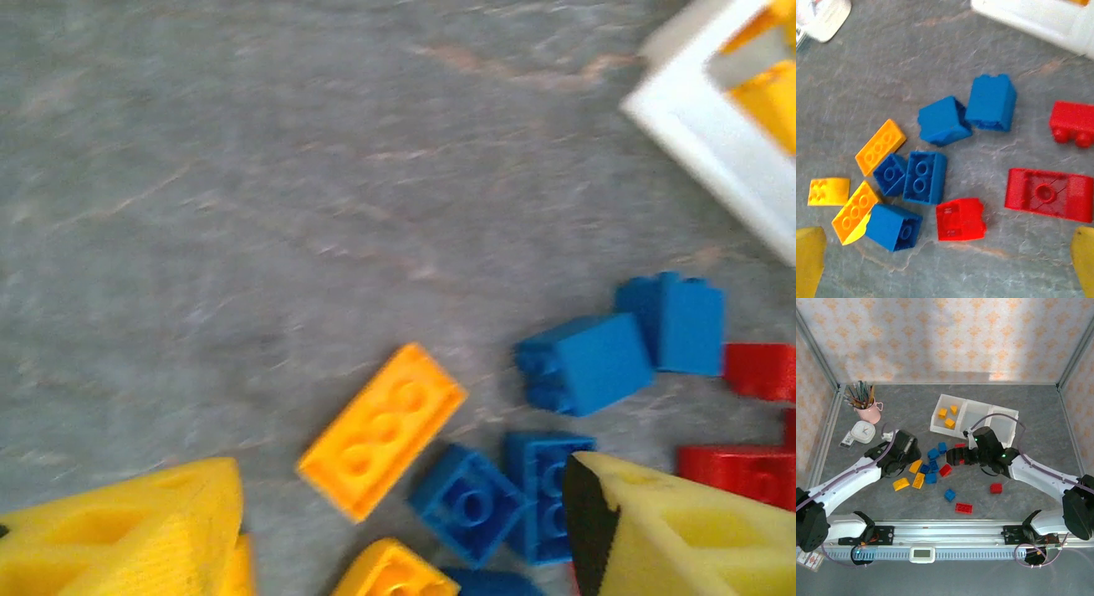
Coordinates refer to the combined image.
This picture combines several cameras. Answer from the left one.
### my fingertips and the blue brick located at column 467, row 497: how far apart in cm? Just the number.
11.0

### Along the tool's pointing axis, how far past the tip is the yellow brick located at column 381, row 429 in cm? Just the number.
7.9

### What's the lateral misalignment of the yellow brick located at column 381, row 429 relative to the jaws in cm? Just the number. Use signs: + is right.
-0.6

